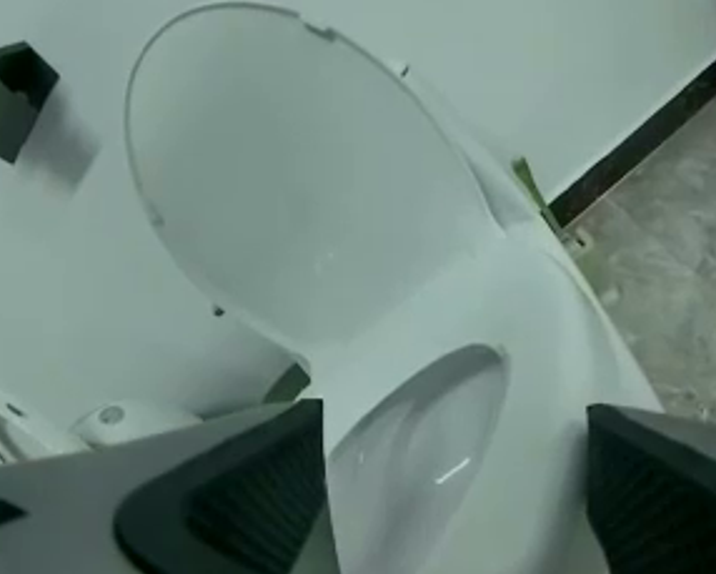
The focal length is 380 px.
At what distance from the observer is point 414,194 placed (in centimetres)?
39.8

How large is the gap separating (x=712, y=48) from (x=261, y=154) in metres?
0.999

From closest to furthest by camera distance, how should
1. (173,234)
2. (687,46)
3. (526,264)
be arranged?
1. (526,264)
2. (173,234)
3. (687,46)

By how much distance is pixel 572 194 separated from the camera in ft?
2.503

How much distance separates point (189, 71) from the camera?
357mm

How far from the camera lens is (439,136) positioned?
0.361 metres

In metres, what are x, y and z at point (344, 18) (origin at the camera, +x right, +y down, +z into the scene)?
(-0.041, -0.434, 0.534)

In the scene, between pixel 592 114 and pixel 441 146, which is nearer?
pixel 441 146

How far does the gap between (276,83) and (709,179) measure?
84.4 centimetres

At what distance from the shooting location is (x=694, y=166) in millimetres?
592

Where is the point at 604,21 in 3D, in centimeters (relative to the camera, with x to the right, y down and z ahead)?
(45.9, -50.8, 51.1)

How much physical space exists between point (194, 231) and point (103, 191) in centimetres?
42.5

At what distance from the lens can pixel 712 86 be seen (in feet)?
1.886

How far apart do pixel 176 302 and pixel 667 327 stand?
3.367ft

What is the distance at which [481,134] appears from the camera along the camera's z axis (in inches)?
26.24

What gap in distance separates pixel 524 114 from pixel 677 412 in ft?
2.005

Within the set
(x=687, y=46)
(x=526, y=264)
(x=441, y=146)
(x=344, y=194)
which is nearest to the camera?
(x=526, y=264)

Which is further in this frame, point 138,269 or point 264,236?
point 138,269

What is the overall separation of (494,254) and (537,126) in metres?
0.449

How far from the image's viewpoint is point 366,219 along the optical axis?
420 millimetres

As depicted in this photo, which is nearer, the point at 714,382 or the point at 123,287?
the point at 714,382

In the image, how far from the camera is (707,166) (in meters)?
0.566

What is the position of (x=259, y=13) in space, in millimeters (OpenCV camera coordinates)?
(-110, -262, 320)
